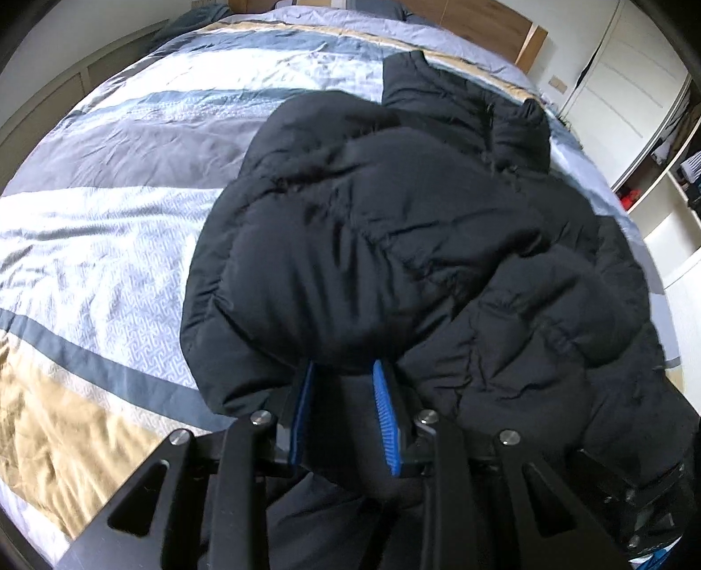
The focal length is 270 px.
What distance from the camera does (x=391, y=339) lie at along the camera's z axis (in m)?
0.107

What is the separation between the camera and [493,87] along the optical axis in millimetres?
729

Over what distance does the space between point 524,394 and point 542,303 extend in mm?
42

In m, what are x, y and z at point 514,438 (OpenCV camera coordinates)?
(0.048, 0.044, 0.060)

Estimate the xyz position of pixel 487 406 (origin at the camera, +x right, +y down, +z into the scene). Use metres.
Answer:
(0.056, 0.049, 0.093)

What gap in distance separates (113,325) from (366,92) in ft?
1.573

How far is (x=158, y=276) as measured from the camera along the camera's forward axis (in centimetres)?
16.9

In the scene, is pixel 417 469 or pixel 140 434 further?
pixel 140 434

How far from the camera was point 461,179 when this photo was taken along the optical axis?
0.403 ft

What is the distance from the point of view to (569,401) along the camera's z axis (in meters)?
0.083

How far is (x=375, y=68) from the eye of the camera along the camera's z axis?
0.481 meters

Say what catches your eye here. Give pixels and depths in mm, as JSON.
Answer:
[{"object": "black puffer jacket", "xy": [393, 226], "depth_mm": 114}]

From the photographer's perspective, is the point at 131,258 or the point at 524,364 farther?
the point at 131,258

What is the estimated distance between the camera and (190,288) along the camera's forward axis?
11.3 centimetres

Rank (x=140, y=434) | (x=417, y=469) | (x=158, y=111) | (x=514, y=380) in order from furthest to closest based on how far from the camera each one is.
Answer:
(x=158, y=111) > (x=140, y=434) > (x=514, y=380) > (x=417, y=469)

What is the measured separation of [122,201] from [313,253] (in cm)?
23.7

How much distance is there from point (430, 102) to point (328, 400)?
1.183ft

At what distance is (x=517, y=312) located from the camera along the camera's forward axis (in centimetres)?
10.4
